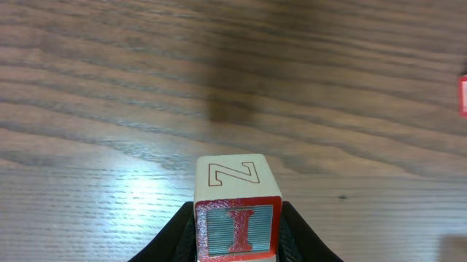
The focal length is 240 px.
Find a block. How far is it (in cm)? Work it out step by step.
Pixel: (237, 201)
Opposite edges: (195, 209), (281, 206)
Apparent size = √((281 - 195)² + (209 - 206)²) = 86 px
Actual size ≈ 2.9 cm
Depth = focal length × actual size / apparent size = 240 × 2.9 / 86 = 8.1 cm
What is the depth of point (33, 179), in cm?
14.8
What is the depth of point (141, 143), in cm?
15.1
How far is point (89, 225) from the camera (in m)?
0.157
